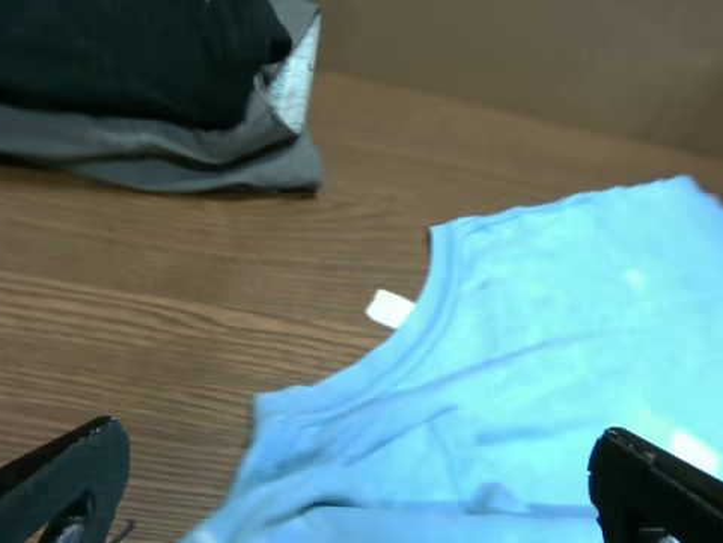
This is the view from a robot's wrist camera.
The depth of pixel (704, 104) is 56.0cm.
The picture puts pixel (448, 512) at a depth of 21.2cm.
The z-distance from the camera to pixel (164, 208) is 31.7cm.
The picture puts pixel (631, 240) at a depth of 41.2cm.
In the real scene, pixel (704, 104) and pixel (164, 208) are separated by 59.8cm, point to point.
